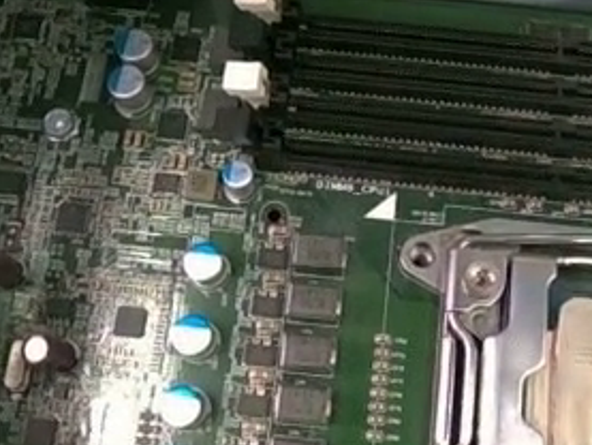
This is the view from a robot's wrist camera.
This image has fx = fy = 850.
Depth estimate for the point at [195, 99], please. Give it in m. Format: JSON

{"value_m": 0.19}

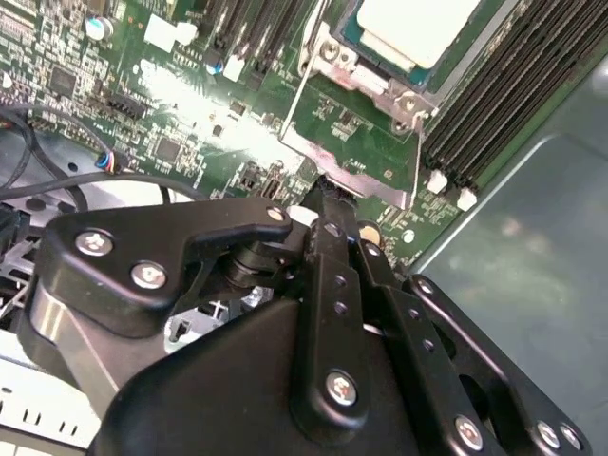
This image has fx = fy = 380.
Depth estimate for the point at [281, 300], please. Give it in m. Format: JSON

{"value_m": 0.09}

